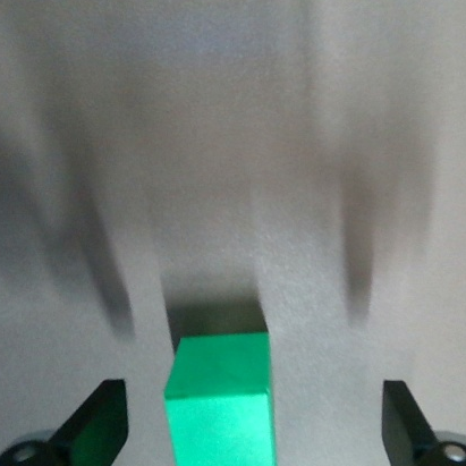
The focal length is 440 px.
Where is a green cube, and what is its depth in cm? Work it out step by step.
Pixel: (218, 391)
Endpoints: (166, 408), (271, 402)
Apparent size = √((271 - 166)² + (408 - 402)²) = 105 px
Physical size ≈ 3.0 cm
Distance from the camera = focal length × physical size / apparent size = 440 × 3.0 / 105 = 12.6 cm
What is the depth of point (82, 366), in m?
0.17
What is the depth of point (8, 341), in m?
0.17
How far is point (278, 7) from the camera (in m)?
0.12
